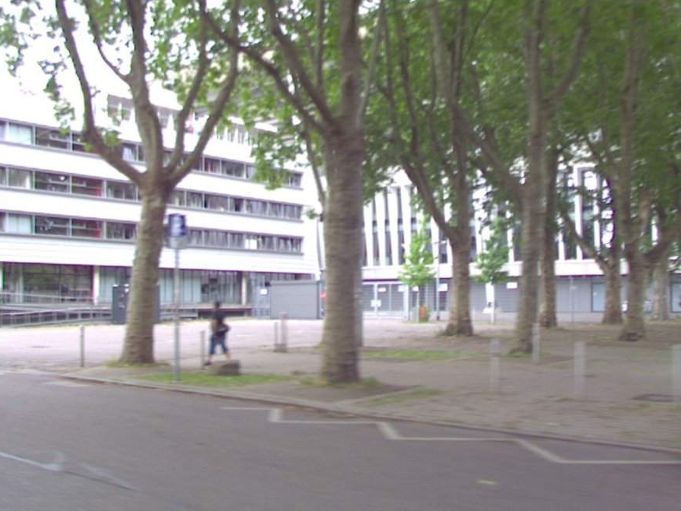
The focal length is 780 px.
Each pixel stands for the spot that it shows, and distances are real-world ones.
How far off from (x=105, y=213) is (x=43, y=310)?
803 centimetres

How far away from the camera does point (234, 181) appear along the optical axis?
65243mm

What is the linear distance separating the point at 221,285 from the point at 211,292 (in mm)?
1515

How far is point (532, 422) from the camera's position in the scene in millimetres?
10198

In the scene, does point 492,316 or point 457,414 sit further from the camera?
point 492,316

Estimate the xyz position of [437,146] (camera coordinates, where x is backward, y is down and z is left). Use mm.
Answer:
(-29915, -4037, -3702)

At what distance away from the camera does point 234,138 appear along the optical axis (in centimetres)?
6970

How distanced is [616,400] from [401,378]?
493 centimetres

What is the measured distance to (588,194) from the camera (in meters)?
39.1

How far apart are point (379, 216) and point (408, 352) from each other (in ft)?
176

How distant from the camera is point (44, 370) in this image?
19.8 metres

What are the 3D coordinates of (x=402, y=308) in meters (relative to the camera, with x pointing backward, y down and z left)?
(-78.39, 5.26, -6.34)

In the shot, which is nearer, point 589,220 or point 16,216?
point 589,220

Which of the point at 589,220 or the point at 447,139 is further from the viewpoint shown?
the point at 589,220

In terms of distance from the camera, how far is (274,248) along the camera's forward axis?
71.2 m

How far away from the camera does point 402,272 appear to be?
76.1 m

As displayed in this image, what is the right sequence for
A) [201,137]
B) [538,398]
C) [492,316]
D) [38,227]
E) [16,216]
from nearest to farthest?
[538,398], [201,137], [492,316], [16,216], [38,227]

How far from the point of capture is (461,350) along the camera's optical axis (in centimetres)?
2418

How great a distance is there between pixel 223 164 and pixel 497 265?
94.9 ft

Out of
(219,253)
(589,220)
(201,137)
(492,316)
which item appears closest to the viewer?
(201,137)

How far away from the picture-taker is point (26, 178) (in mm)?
52386

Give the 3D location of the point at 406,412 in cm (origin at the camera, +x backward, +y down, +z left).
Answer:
(-1118, 222, -96)

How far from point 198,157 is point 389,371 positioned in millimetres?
6533
